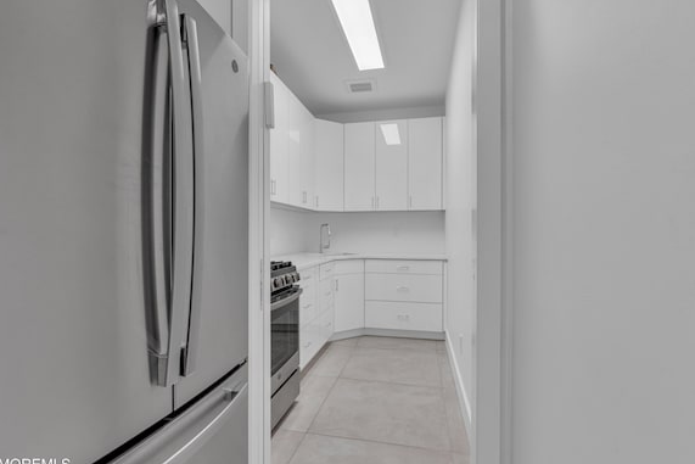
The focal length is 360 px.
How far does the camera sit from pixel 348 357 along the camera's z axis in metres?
3.49

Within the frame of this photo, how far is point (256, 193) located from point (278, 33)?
2202 millimetres

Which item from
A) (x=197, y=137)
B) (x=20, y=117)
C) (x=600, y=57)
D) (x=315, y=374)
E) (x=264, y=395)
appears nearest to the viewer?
(x=20, y=117)

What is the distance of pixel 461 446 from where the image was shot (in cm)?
202

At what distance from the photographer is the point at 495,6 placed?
1147mm

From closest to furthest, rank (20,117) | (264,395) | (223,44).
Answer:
(20,117) → (223,44) → (264,395)

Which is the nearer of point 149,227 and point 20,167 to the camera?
point 20,167

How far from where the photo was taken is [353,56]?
10.8ft

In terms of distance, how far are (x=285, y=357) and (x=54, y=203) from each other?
6.50 ft

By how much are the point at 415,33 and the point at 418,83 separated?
3.34 ft

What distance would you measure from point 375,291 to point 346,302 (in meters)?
0.37

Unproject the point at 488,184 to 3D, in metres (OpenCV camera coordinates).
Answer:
(0.45, -0.15, 1.18)

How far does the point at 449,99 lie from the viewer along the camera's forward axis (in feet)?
12.0

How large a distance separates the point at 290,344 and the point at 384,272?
6.35ft

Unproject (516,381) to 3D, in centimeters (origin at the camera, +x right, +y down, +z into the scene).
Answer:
(51, 45, 110)

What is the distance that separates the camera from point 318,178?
14.2 ft

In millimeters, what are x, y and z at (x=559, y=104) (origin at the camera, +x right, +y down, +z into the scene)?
(463, -281, 800)

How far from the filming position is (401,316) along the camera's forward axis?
162 inches

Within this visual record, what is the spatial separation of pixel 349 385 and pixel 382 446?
32.7 inches

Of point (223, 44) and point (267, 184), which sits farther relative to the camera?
point (267, 184)

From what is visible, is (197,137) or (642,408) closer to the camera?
(642,408)

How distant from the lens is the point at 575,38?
72 centimetres

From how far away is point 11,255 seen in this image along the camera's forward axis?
49 cm
